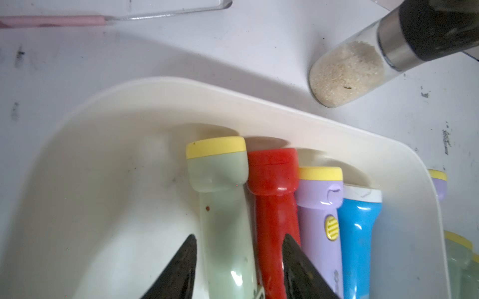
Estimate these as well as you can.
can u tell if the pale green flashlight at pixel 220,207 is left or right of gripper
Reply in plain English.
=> Compared with the jaws, the pale green flashlight at pixel 220,207 is off to the left.
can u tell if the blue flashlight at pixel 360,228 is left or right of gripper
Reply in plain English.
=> Compared with the jaws, the blue flashlight at pixel 360,228 is off to the right.
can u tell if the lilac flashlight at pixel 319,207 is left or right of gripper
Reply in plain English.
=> Compared with the jaws, the lilac flashlight at pixel 319,207 is off to the right.
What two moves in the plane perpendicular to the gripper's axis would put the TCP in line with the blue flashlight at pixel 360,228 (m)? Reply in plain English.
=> To center the blue flashlight at pixel 360,228 on the tool axis, the gripper moves 0.112 meters right and 0.045 meters down.
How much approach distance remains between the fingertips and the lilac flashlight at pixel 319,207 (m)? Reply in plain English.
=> The fingertips would draw even with the lilac flashlight at pixel 319,207 after a forward move of 0.040 meters.
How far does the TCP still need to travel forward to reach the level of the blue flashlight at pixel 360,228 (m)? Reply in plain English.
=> Measured along the approach axis, the fingertips are short of the blue flashlight at pixel 360,228 by 0.044 meters.
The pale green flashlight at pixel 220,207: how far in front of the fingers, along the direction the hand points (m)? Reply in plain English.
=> The remaining forward travel before the fingers are even with the pale green flashlight at pixel 220,207 is 0.021 meters.
